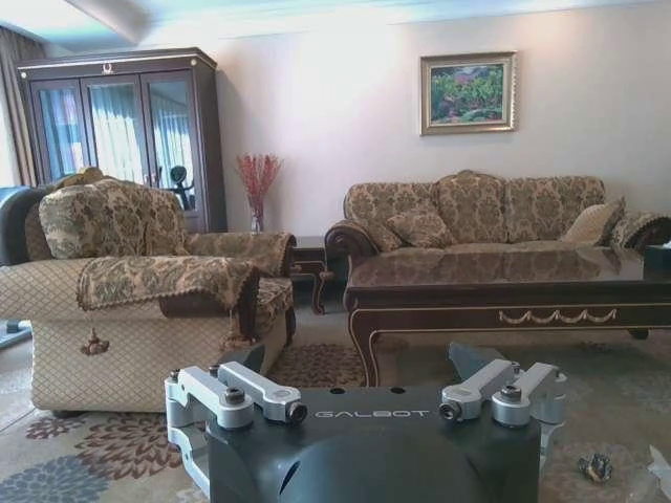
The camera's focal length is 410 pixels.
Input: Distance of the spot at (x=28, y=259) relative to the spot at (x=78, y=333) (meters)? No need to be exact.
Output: Roughly 0.3 metres in a straight line.
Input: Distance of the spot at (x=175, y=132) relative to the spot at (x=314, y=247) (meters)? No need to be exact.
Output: Roughly 1.6 metres in a straight line.
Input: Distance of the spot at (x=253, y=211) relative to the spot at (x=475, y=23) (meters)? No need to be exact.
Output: Roughly 2.4 metres in a straight line.
